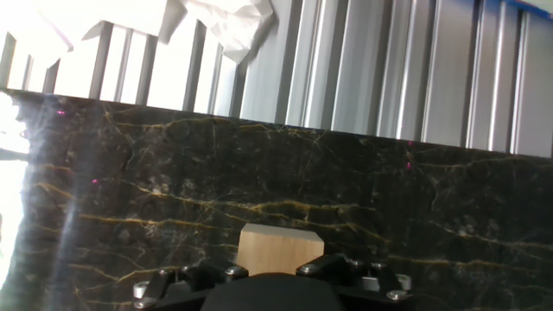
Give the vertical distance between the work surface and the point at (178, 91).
about 0.0 centimetres
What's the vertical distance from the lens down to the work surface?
about 33.0 centimetres
